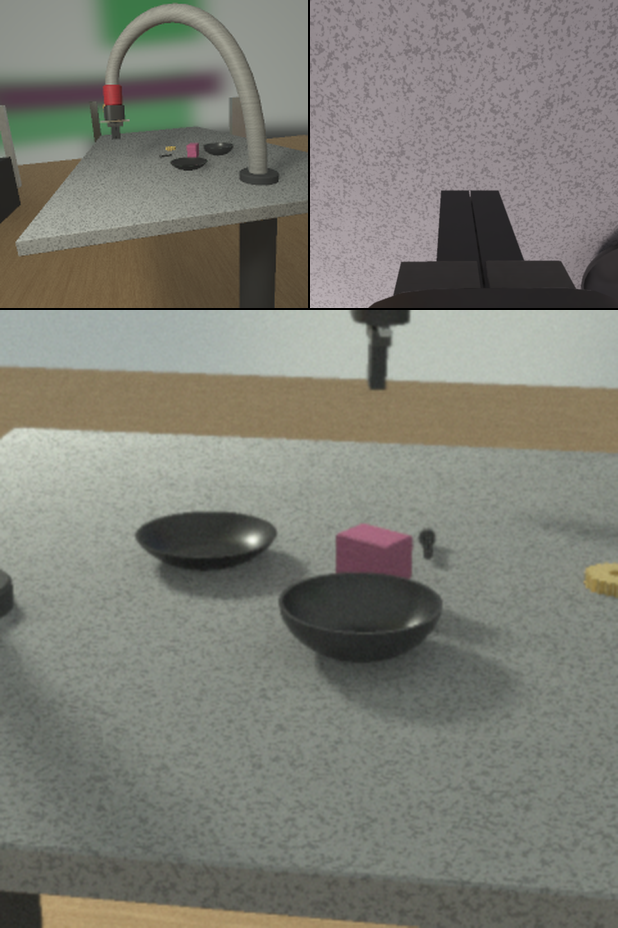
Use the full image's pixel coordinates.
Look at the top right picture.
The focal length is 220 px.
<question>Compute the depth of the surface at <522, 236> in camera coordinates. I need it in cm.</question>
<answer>About 25.7 centimeters</answer>
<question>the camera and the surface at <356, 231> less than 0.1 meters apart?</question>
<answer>Nope</answer>
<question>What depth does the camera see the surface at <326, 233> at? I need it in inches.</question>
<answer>About 9.9 inches</answer>
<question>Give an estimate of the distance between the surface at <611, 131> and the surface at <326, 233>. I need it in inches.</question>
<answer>About 12.5 inches</answer>
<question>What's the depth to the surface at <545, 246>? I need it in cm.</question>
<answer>About 26.3 centimeters</answer>
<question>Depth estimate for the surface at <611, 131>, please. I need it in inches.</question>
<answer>About 8.1 inches</answer>
